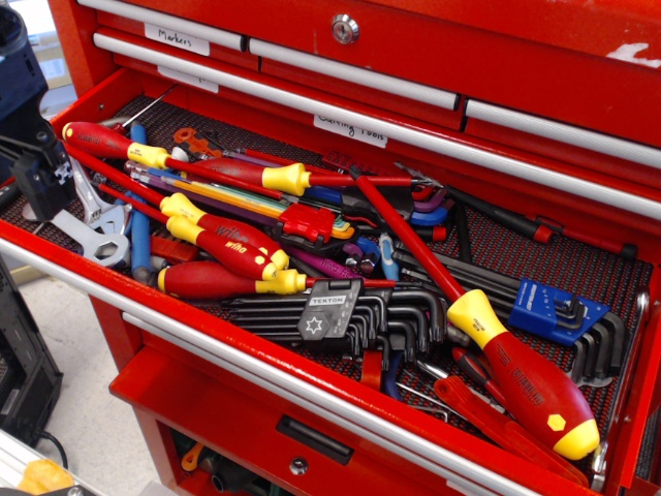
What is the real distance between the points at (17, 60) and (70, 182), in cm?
6.6
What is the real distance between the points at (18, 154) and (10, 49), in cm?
5.2
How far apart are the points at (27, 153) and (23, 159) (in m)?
0.027
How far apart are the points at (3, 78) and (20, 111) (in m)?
0.021
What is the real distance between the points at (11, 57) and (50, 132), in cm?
4.0
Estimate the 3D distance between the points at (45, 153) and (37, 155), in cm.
0.4
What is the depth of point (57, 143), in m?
0.326
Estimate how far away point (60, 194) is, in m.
0.340
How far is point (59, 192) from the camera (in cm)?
33.9
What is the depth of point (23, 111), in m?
0.335
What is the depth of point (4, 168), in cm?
35.1
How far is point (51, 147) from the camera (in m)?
0.324
